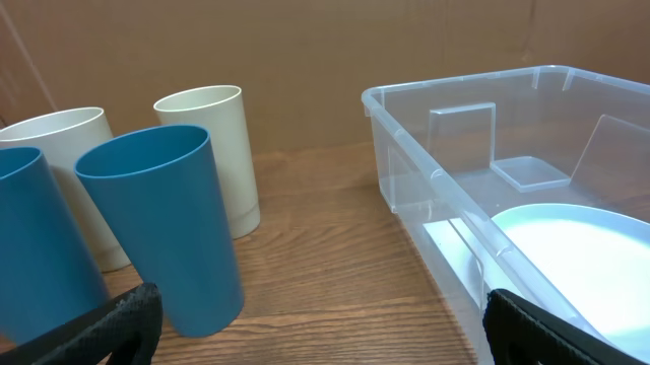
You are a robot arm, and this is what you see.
What's the horizontal offset of the grey plate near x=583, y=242 from the tool tip in this view? Tell me briefly. For the grey plate: 24.3 centimetres to the right.
fingertips to the blue cup near x=145, y=172 under 7.8 centimetres? no
Find the distance between the grey plate and the camera. Tell me briefly. I'd say 30.8 centimetres.
